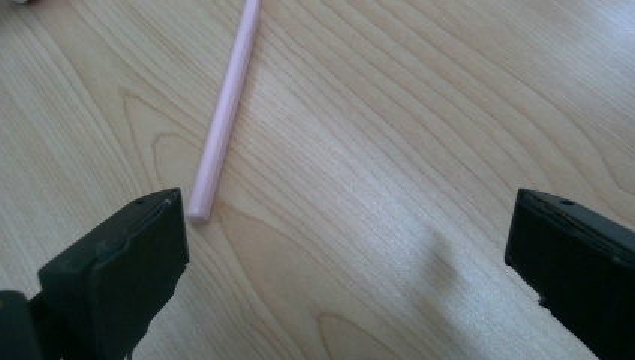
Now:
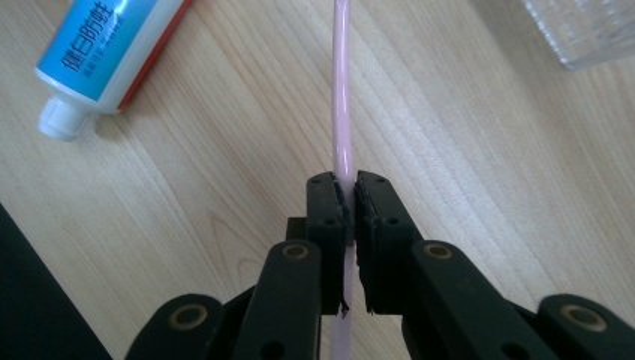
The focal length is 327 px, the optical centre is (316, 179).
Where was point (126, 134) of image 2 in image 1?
[30, 26]
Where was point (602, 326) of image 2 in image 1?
on the gripper
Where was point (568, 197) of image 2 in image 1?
[522, 19]
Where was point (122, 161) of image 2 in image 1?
[20, 52]
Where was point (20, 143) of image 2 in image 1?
out of view
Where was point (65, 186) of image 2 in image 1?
out of view
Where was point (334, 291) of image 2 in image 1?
on the gripper
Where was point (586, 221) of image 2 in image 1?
[552, 38]
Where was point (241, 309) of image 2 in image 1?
on the gripper
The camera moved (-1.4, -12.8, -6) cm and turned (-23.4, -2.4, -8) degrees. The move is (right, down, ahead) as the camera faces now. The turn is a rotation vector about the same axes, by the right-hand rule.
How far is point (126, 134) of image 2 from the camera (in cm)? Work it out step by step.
Same point in image 1: (30, 26)
Lens distortion: small
Without the rotation = (30, 26) rotated by (23.4, 2.4, 8) degrees = (-9, -237)
Shift in y = -237 - 134 = -371 px
Pixels from centre = -237 - 179 = -416 px
Depth = (focal length × move down - pixels from centre × move ahead) / shift = (327 × (-12.8) - (-416) × (-6)) / (-371) = (-4185.6 - 2496) / (-371) = -6681.6 / (-371) = 18.0 cm
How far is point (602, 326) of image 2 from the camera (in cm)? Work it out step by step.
Same point in image 1: it moves with the camera, so can't triangulate
Depth by eye ≈ 5.2 cm
